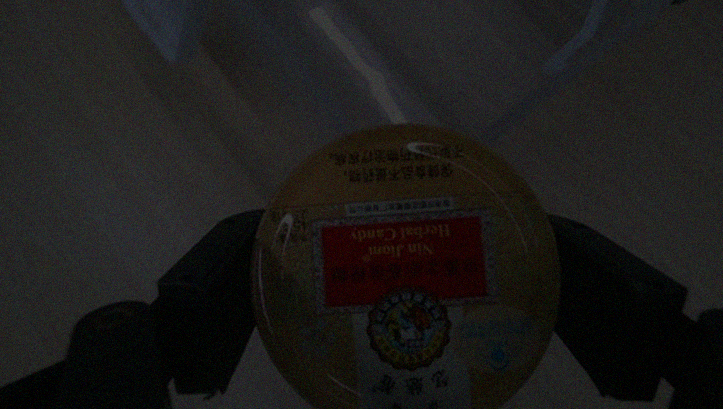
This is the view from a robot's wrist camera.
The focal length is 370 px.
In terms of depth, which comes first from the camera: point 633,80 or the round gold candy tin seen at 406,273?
The round gold candy tin seen at 406,273.

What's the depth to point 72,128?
22.8cm.

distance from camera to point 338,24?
24.7cm.

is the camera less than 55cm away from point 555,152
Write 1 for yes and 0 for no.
1

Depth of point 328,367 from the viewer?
7.4cm.

